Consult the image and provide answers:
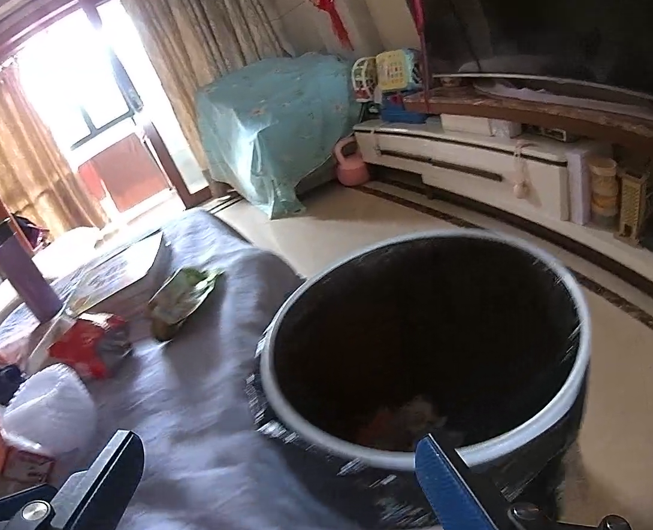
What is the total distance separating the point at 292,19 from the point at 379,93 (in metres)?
1.16

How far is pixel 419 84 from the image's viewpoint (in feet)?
4.56

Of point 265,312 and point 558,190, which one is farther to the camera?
point 558,190

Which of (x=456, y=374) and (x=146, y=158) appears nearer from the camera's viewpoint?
(x=456, y=374)

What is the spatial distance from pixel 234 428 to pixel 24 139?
12.524ft

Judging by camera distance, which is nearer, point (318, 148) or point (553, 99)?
point (553, 99)

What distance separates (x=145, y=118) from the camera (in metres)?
2.21

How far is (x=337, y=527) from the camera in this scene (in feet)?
0.52

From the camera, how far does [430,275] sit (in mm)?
284

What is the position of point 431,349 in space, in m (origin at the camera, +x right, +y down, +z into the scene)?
(0.089, 0.068, 0.297)

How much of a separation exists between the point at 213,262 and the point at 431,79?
1304 millimetres

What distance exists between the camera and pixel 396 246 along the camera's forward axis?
285 millimetres

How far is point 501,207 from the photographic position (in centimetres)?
113.6

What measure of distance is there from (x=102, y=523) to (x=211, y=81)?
8.517ft

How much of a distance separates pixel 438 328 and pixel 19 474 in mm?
359

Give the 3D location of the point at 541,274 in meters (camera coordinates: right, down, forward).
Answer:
(0.141, 0.000, 0.213)

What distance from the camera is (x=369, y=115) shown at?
5.754 ft

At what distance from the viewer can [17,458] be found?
173 mm

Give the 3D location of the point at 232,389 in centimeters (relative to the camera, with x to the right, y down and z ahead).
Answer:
(-5.8, 7.7, 21.5)

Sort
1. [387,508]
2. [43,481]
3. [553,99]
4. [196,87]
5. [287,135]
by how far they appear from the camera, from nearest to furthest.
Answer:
1. [387,508]
2. [43,481]
3. [553,99]
4. [287,135]
5. [196,87]

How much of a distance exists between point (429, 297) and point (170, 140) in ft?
8.28

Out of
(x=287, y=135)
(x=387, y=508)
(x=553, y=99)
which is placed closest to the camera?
(x=387, y=508)

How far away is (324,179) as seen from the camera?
188.0 cm
